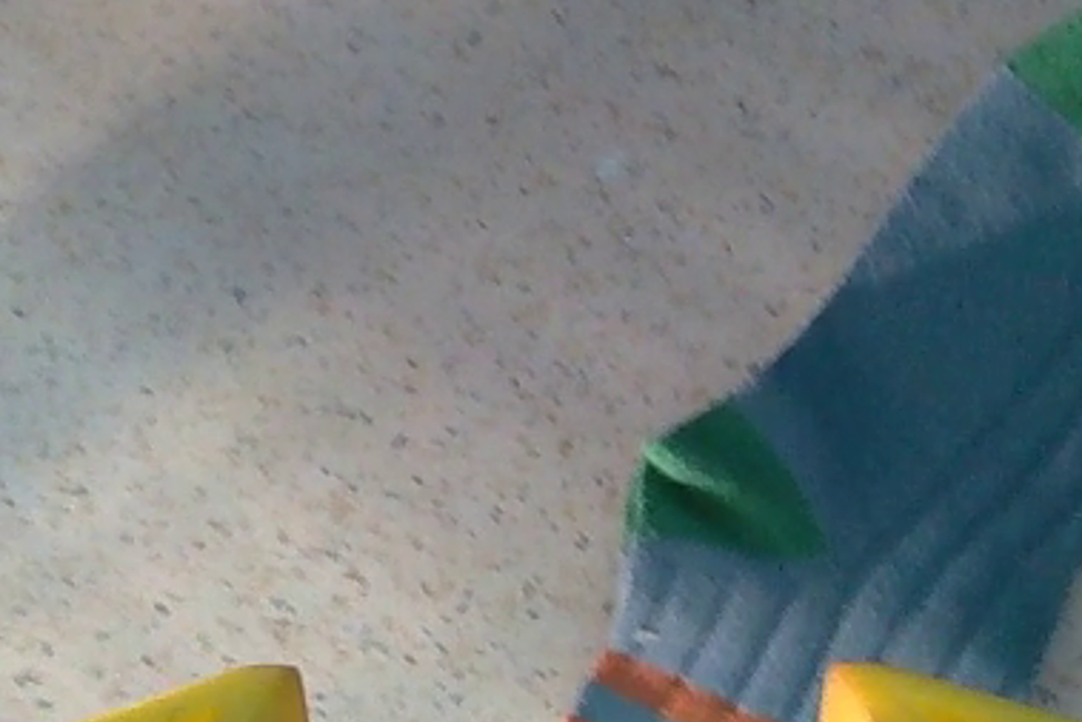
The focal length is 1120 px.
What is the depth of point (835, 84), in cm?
30.0
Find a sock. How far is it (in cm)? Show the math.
Pixel: (900, 497)
Opposite edges: (716, 406), (1054, 613)
Size in the image = sqrt((1054 - 716)^2 + (613 - 406)^2) = 396 px
Real size ≈ 8.4 cm
Depth = focal length * real size / size in the image = 1120 * 8.4 / 396 = 23.8 cm
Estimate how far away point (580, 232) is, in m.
0.31
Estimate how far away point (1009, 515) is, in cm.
24.3
